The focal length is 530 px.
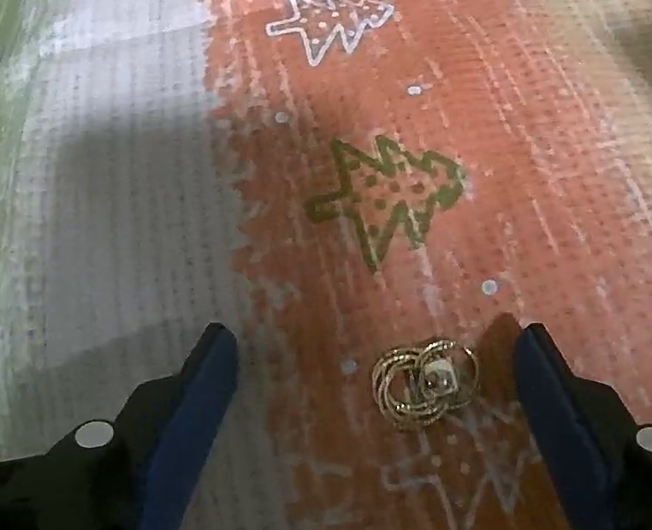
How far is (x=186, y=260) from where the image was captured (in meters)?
0.133

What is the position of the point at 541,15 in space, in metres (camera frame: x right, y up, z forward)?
(0.075, 0.087, 0.159)

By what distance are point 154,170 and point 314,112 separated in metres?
0.049

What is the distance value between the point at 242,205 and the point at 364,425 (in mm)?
64

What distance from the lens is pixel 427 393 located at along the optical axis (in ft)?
0.386

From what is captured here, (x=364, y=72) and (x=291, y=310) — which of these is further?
(x=364, y=72)

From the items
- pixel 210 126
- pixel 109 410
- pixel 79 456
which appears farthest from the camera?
pixel 210 126

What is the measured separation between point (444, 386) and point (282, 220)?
5.8 centimetres

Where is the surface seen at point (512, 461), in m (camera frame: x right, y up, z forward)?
(0.041, -0.046, 0.110)

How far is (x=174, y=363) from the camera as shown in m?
0.122

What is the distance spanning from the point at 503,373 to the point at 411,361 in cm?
2.2

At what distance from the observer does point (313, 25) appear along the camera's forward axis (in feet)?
0.526

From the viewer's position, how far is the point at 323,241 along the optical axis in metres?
0.133

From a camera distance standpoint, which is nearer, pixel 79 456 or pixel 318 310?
pixel 79 456

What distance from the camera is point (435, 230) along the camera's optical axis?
132mm

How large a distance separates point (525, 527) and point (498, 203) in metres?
0.083

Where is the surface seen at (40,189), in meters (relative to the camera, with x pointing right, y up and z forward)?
(-0.087, 0.020, 0.142)

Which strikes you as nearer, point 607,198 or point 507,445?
point 507,445

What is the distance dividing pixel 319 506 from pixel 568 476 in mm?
55

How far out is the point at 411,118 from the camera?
14.5 centimetres

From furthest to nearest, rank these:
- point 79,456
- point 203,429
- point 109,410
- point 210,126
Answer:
point 210,126
point 109,410
point 203,429
point 79,456

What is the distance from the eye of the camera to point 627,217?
130 millimetres

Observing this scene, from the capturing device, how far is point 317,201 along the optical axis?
0.450ft
